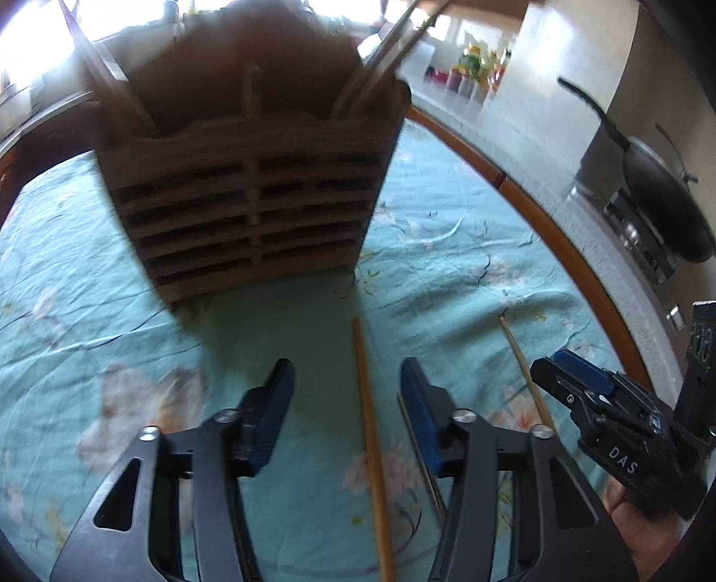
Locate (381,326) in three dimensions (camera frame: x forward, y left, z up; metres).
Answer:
(0.180, -0.024, -0.021)

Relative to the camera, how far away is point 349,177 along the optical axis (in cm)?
13.3

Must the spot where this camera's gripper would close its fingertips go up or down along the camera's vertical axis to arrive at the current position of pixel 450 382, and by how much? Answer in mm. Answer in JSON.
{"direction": "down", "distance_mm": 22}

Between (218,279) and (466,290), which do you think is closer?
(218,279)

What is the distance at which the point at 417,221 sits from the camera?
0.835 feet

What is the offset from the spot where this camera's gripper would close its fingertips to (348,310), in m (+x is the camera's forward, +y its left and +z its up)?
(0.051, -0.003, 0.024)

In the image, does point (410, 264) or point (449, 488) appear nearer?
point (449, 488)

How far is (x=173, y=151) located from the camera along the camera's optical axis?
84mm

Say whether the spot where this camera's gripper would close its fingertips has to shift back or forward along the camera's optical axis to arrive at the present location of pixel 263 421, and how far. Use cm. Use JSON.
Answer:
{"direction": "back", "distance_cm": 5.3}

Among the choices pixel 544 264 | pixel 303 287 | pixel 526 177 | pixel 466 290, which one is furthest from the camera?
pixel 526 177

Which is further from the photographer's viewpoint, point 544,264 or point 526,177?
point 526,177

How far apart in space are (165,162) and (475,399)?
214 millimetres

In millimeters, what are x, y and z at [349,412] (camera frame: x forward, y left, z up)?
(143, -3, -65)

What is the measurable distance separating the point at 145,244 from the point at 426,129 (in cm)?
52.1

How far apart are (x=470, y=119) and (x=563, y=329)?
45.3 cm

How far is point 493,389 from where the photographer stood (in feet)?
0.539

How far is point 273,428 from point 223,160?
10.6cm

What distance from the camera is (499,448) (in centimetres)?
6.3

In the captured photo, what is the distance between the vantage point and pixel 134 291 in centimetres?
15.6

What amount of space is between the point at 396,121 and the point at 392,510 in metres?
0.199

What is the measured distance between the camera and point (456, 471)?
6.2cm

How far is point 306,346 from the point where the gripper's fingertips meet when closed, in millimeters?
38

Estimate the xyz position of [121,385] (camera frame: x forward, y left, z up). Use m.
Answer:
(0.119, 0.134, -0.055)

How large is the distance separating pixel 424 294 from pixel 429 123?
1.551 feet

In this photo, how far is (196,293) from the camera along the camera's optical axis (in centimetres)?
15.6

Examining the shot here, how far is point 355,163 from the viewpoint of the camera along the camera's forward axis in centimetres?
12.8

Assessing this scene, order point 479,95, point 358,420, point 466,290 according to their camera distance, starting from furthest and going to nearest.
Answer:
1. point 479,95
2. point 466,290
3. point 358,420
